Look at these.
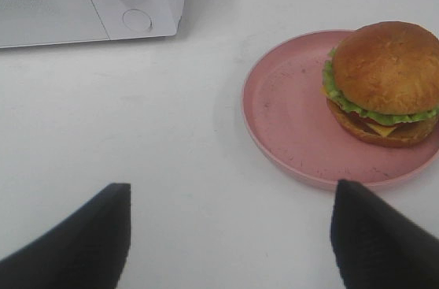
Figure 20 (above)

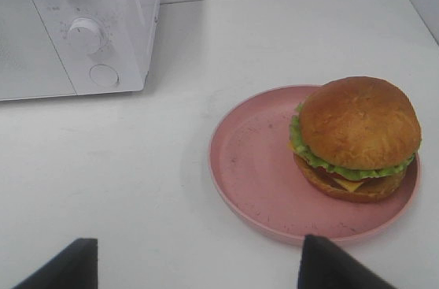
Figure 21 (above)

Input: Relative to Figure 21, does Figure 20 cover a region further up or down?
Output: down
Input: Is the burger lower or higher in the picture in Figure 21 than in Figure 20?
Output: lower
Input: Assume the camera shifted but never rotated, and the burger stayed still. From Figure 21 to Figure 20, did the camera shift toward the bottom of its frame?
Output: yes
